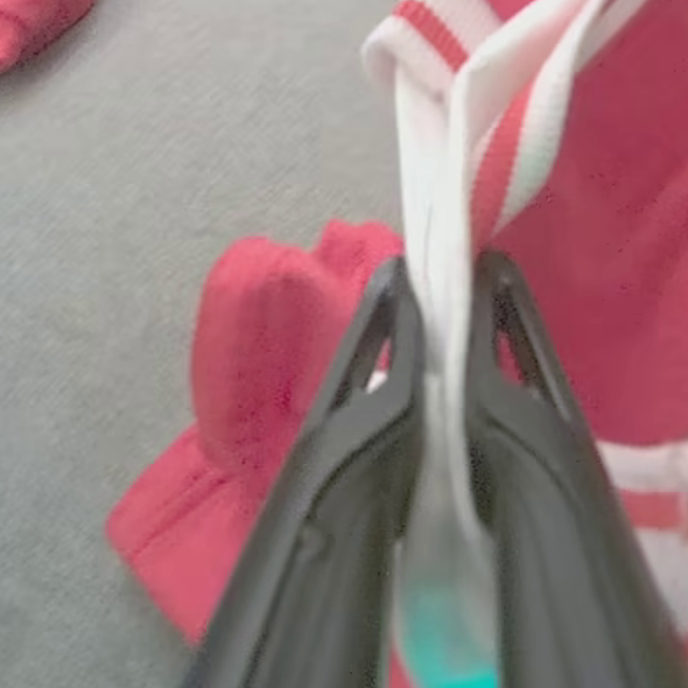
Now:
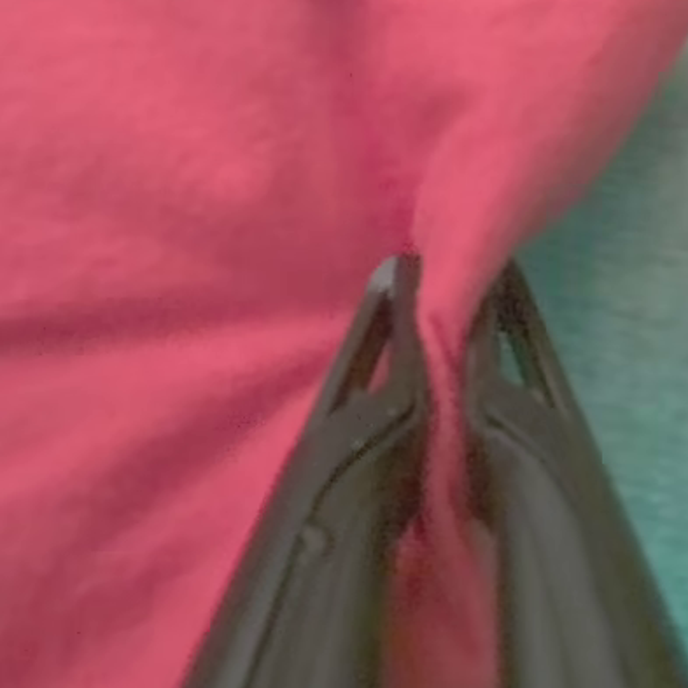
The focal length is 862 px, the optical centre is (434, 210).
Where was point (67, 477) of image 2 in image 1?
out of view
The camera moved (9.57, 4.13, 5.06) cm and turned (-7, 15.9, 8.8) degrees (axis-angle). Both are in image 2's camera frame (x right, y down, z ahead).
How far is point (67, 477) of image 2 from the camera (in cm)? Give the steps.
Same point in image 1: out of view, so can't triangulate
Depth by eye ≈ 9.9 cm
